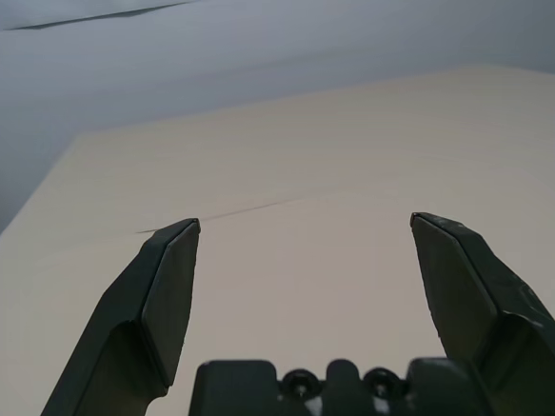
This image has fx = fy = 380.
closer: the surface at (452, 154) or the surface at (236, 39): the surface at (452, 154)
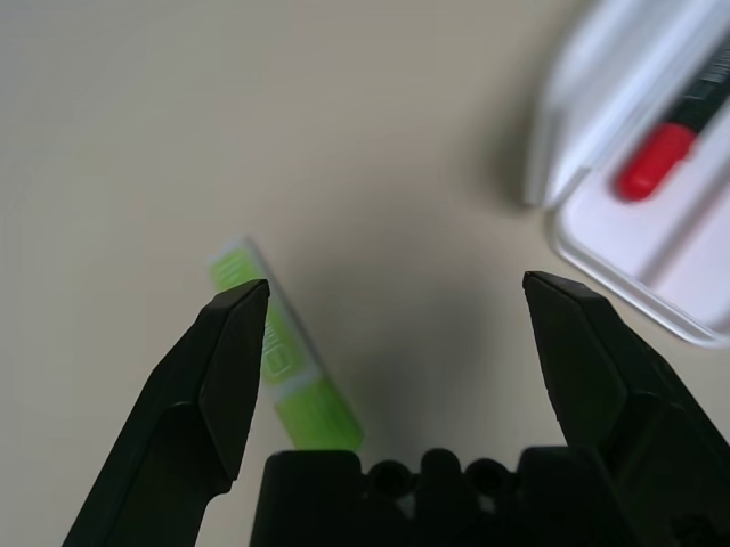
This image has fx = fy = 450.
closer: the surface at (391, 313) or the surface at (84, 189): the surface at (391, 313)
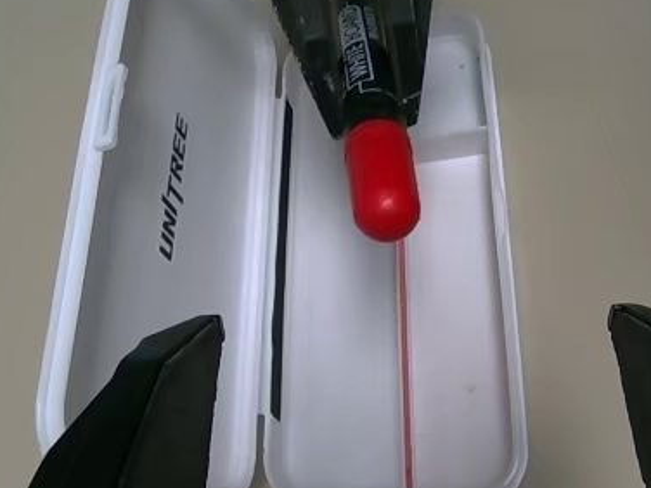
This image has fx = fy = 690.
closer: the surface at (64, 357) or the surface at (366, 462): the surface at (64, 357)
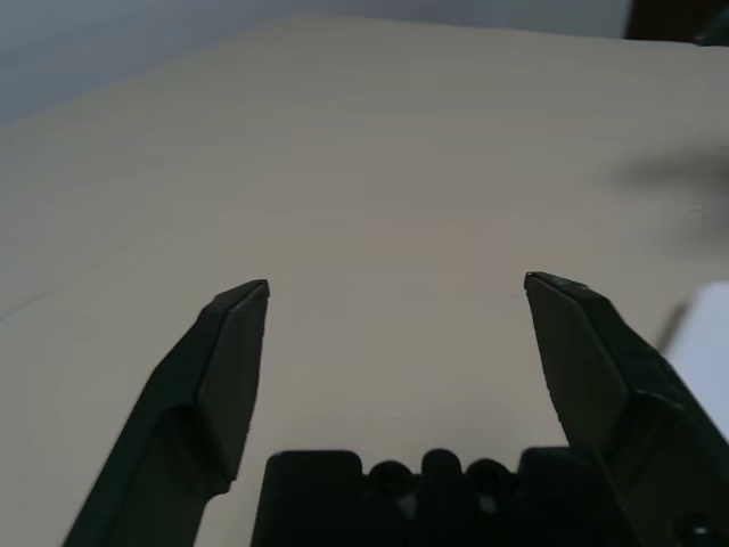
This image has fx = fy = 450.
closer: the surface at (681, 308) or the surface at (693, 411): the surface at (693, 411)
